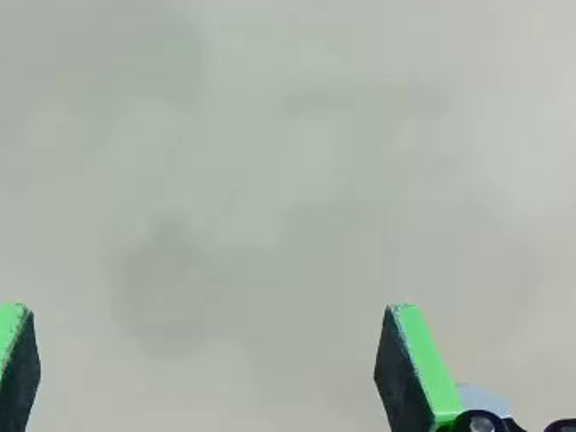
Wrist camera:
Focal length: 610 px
### The point at (481, 61) vs the tan counter seen at (187, 80), which is nearer the lens?
the tan counter seen at (187, 80)

### The point at (400, 126) vs the point at (107, 278), which is nearer the lens?
the point at (107, 278)

### The point at (236, 275) vs the point at (468, 68), which is nearer the lens?
the point at (236, 275)

### Measure how far the tan counter seen at (187, 80) and the point at (400, 126) are from each other.
approximately 0.107 m

### At what distance from the camera does the point at (295, 288) appear?
approximately 0.276 m

